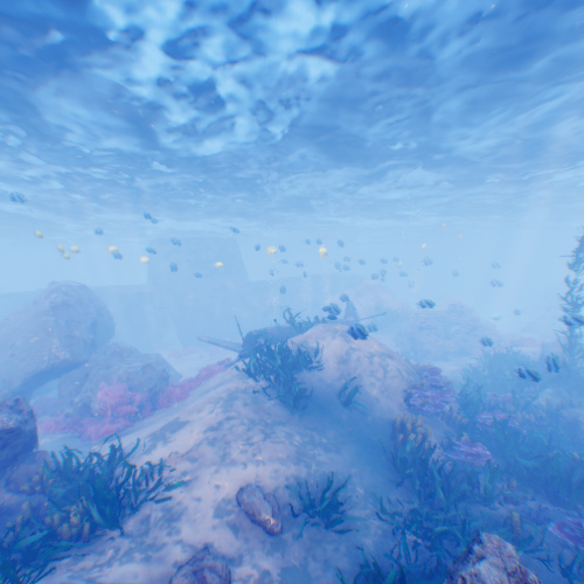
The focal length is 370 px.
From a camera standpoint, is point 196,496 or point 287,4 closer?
point 196,496

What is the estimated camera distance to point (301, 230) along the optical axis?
49.4 metres

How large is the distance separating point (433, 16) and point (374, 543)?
13338 mm

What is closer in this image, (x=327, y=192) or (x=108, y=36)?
(x=108, y=36)

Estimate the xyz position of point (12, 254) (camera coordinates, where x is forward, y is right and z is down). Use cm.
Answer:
(6386, -5013, -672)

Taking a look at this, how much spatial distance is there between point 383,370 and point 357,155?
13.6 meters

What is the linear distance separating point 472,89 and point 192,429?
622 inches

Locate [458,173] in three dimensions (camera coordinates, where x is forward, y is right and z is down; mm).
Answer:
(26356, 11170, -7984)

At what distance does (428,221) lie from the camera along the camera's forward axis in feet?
150

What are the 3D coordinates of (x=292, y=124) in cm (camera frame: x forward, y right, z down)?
(1721, -4, -758)

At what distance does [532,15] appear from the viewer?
11.1m

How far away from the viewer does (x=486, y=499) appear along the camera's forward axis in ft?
28.8

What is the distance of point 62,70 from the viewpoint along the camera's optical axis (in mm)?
12114

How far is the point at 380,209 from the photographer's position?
37618 millimetres

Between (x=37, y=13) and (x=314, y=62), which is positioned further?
(x=314, y=62)

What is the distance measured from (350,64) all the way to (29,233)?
147ft

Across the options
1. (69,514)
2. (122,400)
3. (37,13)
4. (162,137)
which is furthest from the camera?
(162,137)

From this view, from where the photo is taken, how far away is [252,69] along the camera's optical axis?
12774mm

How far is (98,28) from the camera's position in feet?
33.9

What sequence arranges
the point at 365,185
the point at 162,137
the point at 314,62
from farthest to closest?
the point at 365,185
the point at 162,137
the point at 314,62

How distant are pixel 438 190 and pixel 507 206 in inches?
475

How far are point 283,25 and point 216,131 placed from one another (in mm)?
7506

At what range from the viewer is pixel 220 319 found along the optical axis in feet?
119
